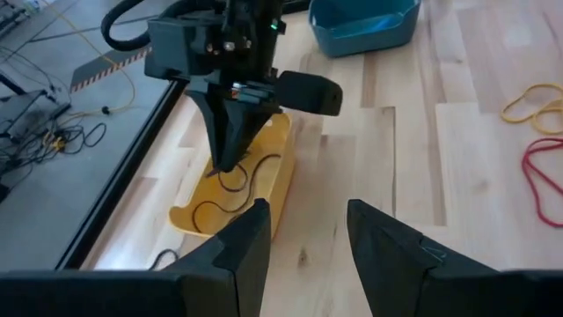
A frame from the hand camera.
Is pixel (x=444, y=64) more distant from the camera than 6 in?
yes
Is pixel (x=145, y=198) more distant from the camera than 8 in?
yes
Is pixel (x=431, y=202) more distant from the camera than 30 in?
no
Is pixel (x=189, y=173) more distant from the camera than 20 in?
no
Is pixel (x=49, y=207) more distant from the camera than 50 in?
yes
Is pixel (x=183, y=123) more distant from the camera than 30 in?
no
